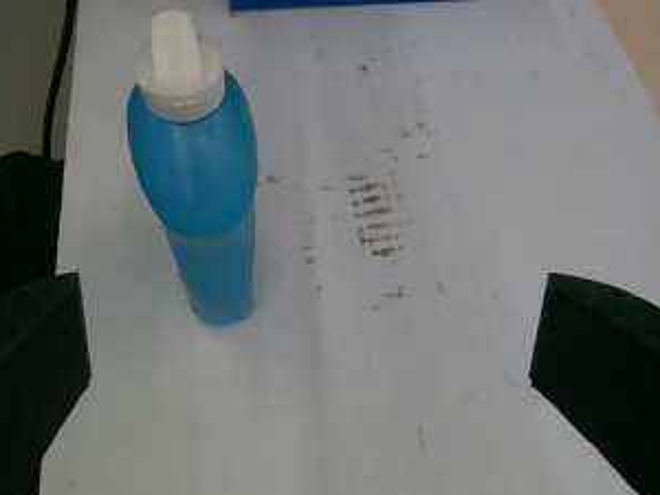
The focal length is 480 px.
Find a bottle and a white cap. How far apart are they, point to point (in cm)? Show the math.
Bottle: at (190, 119), depth: about 18.2 cm
White cap: at (179, 67), depth: about 16.9 cm
Gap in the image plane: about 1.5 cm
Depth gap = 18.2 - 16.9 = 1.3 cm
Straight-line distance = sqrt(gap in the image plane^2 + depth gap^2) = sqrt(1.5^2 + 1.3^2) = 2.0 cm
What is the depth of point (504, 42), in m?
0.441
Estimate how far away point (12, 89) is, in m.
1.241
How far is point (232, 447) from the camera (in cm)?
29.8
